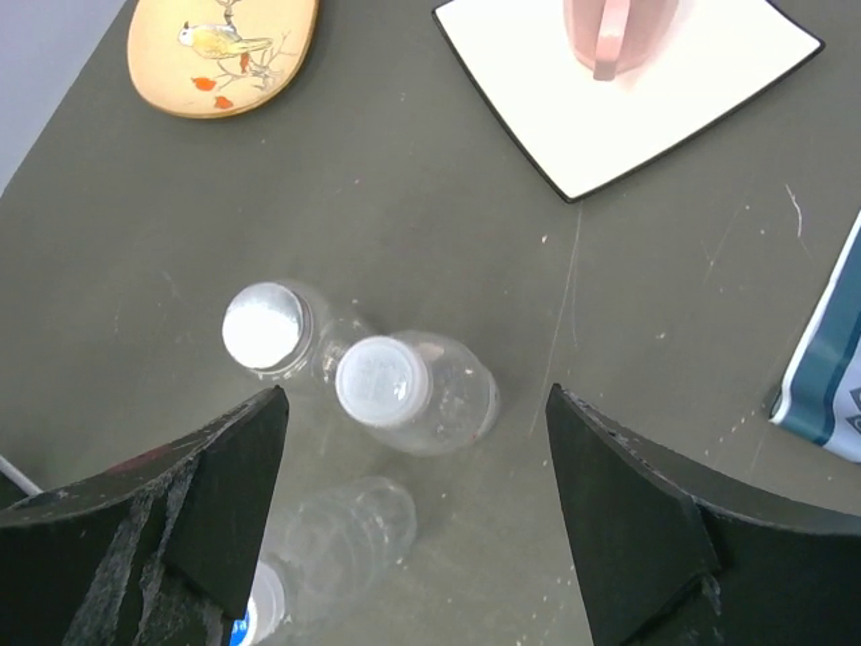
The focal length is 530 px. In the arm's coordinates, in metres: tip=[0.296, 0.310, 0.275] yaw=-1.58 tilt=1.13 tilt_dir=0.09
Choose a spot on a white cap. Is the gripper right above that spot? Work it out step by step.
White cap: at (384, 377)
Spot straight below the gripper: (473, 426)
Error right in the picture: about -0.019 m
Error up in the picture: about 0.012 m
Picture right, in the arm's axes = (cos(yaw), sin(yaw)) = (cos(-1.58), sin(-1.58)) = (-0.009, -1.000)
Picture up, in the arm's axes = (-sin(yaw), cos(yaw)) = (1.000, -0.009)
Move = error right * picture right + error up * picture up = -0.019 * (-0.009, -1.000) + 0.012 * (1.000, -0.009) = (0.012, 0.019) m
Target = tip + move = (0.296, 0.310) + (0.012, 0.019) = (0.308, 0.329) m
Distance to move = sqrt(0.012^2 + 0.019^2) = 0.022 m
Lined up (within 0.02 m)? 0.022 >= 0.02, so no
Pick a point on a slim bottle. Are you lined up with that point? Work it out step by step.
Slim bottle: at (285, 333)
Spot straight below the gripper: (473, 426)
Error right in the picture: about -0.106 m
Error up in the picture: about 0.053 m
Picture right, in the arm's axes = (cos(yaw), sin(yaw)) = (cos(-1.58), sin(-1.58)) = (-0.009, -1.000)
Picture up, in the arm's axes = (-sin(yaw), cos(yaw)) = (1.000, -0.009)
Move = error right * picture right + error up * picture up = -0.106 * (-0.009, -1.000) + 0.053 * (1.000, -0.009) = (0.054, 0.106) m
Target = tip + move = (0.296, 0.310) + (0.054, 0.106) = (0.350, 0.416) m
Distance to move = sqrt(0.054^2 + 0.106^2) = 0.119 m
Lined up (within 0.02 m)? 0.119 >= 0.02, so no
